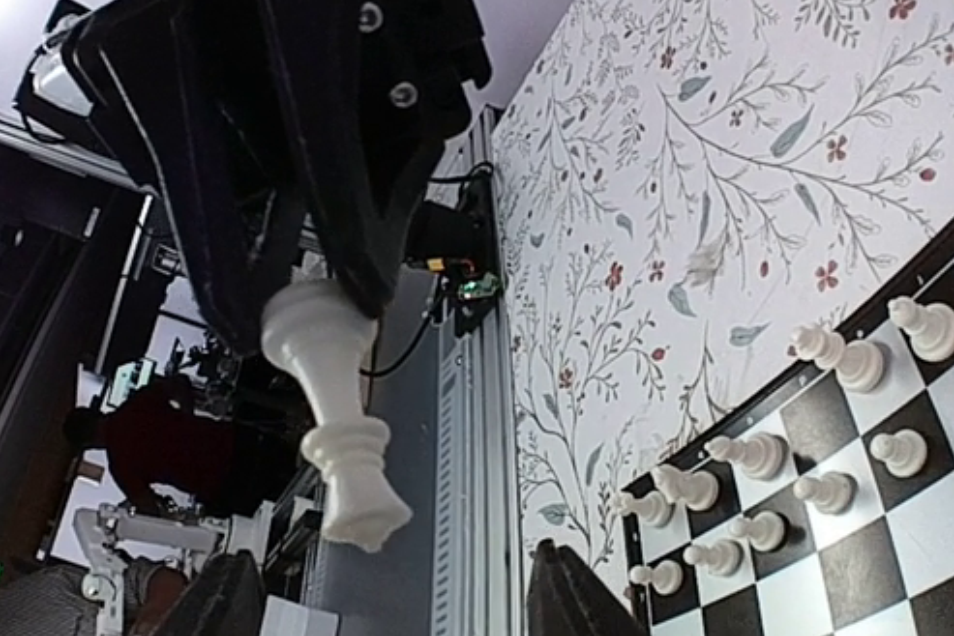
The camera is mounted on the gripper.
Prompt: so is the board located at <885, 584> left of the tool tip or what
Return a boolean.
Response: False

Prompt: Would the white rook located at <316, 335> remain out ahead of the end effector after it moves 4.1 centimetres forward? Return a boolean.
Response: False

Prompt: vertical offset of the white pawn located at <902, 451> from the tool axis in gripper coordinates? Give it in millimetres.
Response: 42 millimetres down

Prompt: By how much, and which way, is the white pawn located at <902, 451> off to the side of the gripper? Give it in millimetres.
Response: 167 millimetres right

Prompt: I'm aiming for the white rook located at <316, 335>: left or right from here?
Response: Left

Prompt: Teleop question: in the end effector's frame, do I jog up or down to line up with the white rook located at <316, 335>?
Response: Up

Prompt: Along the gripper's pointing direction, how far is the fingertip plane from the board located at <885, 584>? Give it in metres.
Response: ~0.027 metres

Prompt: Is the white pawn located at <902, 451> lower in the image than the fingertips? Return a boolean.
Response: False

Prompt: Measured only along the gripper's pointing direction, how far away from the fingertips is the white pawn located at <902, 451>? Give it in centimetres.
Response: ~5.3 centimetres

